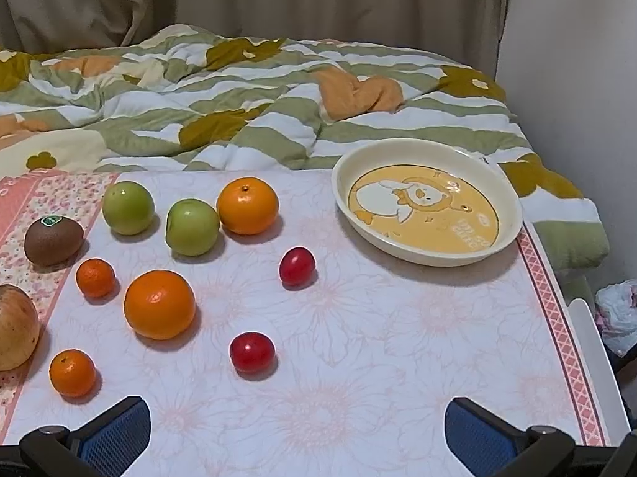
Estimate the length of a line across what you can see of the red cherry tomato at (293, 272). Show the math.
Real size ≈ 3.6 cm
Edge pixels: (287, 286), (306, 249)
Size in the image = √((306 - 287)² + (286 - 249)²) = 42 px
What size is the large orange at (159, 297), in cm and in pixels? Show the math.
Real size ≈ 5.5 cm
Edge pixels: (159, 270), (159, 339)
Size in the image = 339 - 270 = 69 px
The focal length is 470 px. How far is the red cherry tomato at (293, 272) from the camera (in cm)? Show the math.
Depth = focal length · real size / size in the image = 470 · 3.6 / 42 = 40.3 cm
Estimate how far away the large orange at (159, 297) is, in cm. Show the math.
Depth = focal length · real size / size in the image = 470 · 5.5 / 69 = 37.5 cm
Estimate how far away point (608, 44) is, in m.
0.723
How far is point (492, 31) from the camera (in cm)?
123.9
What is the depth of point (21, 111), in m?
0.964
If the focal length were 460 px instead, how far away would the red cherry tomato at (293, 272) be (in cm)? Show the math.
Depth = focal length · real size / size in the image = 460 · 3.6 / 42 = 39.4 cm
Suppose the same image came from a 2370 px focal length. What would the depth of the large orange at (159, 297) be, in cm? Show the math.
Depth = focal length · real size / size in the image = 2370 · 5.5 / 69 = 188.9 cm
